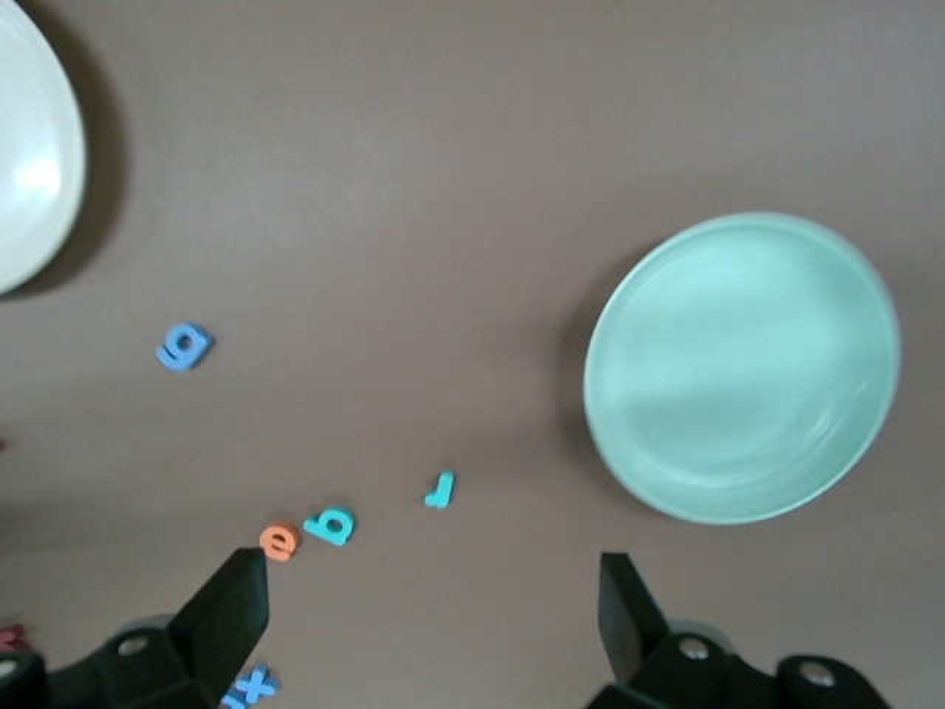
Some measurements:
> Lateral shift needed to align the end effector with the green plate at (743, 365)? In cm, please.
For the green plate at (743, 365): 19.1 centimeters to the right.
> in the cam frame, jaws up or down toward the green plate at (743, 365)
Needs to go up.
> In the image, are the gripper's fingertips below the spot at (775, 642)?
No.
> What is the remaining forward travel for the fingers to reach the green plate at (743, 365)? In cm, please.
Close to 21.8 centimeters.
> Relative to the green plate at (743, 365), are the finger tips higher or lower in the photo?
In the photo, the finger tips appear lower than the green plate at (743, 365).
